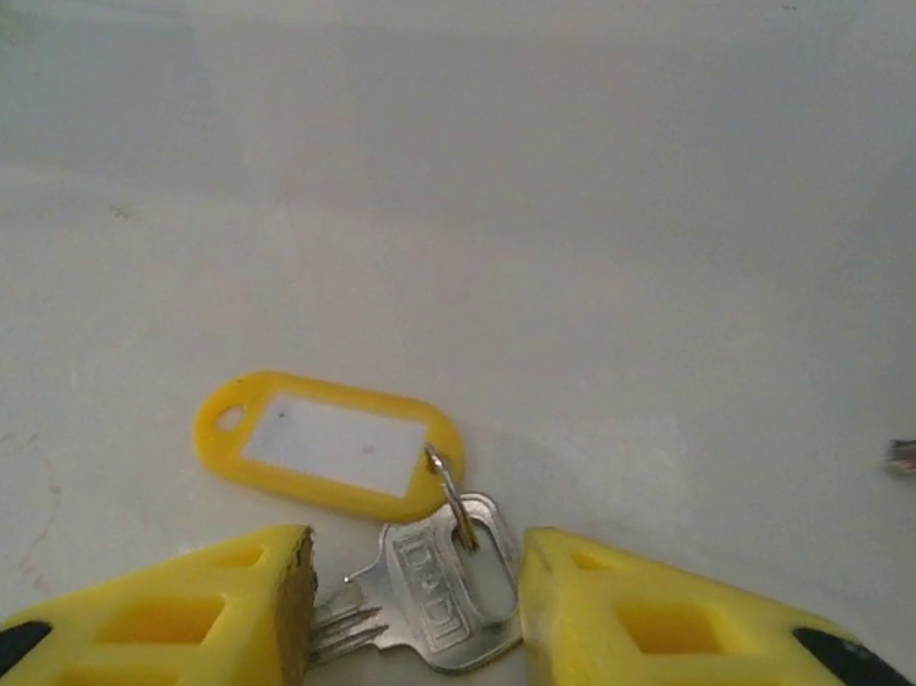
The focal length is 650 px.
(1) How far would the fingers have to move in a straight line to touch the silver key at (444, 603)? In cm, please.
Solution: Estimated at 0.9cm.
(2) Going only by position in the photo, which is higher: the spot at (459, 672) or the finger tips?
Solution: The finger tips are higher in the photo.
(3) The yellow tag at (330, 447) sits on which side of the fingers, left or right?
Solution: Left, as far as I can tell.
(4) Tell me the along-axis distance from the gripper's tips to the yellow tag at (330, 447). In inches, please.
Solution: Still 0.8in.
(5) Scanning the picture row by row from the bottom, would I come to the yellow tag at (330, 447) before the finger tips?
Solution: No.
